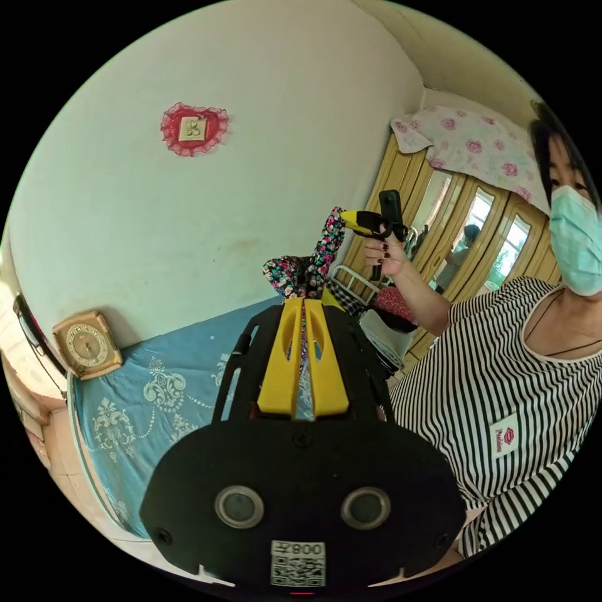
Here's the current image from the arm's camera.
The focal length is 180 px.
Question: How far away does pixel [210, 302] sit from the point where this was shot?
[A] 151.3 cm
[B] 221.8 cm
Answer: A

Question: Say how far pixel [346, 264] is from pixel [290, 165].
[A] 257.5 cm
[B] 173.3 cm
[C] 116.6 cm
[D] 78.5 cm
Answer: B

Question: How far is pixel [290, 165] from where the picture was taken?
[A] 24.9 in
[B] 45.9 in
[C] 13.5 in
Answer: B

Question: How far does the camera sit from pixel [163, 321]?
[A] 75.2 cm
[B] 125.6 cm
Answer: B

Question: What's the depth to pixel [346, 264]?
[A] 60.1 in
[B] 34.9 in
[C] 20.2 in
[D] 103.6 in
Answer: D

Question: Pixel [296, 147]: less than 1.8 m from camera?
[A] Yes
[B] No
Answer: A

